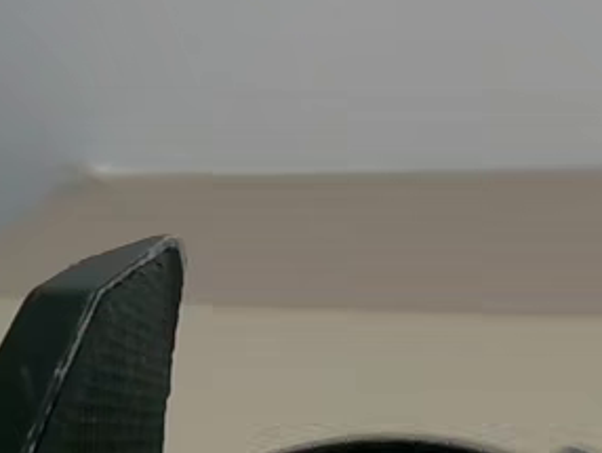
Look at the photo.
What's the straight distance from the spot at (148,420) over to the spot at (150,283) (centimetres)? ~1.5 centimetres
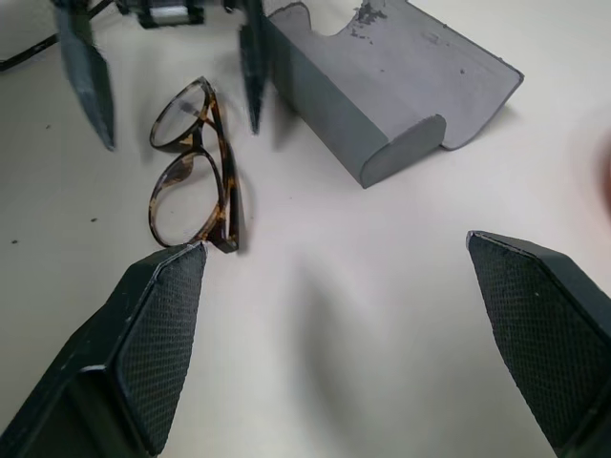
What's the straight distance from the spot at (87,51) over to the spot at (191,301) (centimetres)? ~15.8 centimetres
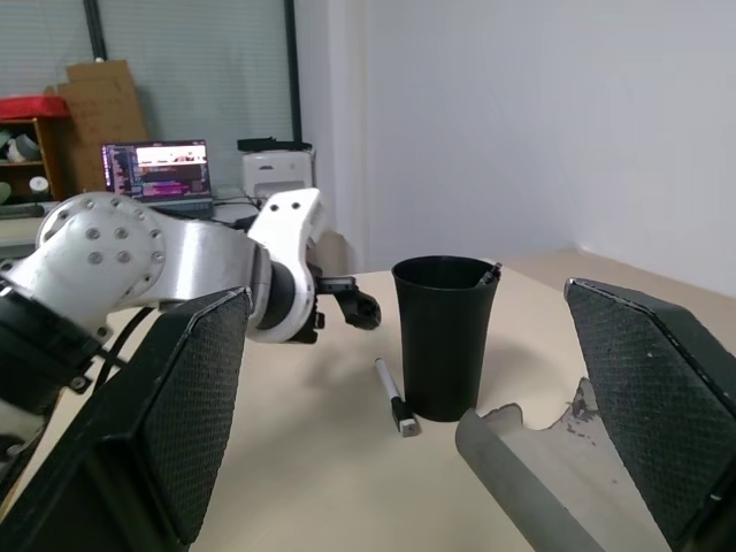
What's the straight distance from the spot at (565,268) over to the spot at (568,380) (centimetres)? ~37.9 centimetres
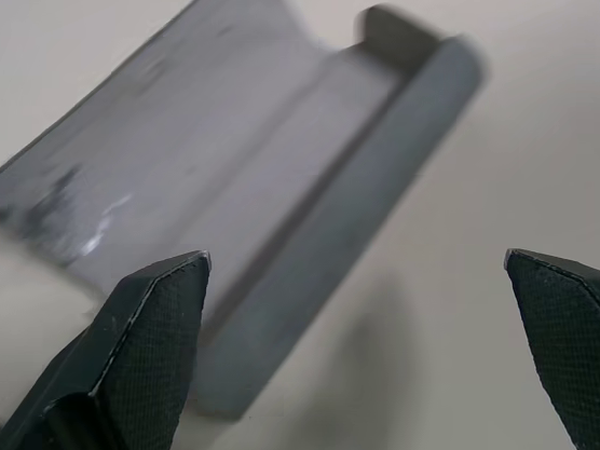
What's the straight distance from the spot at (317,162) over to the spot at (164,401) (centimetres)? ~12.4 centimetres
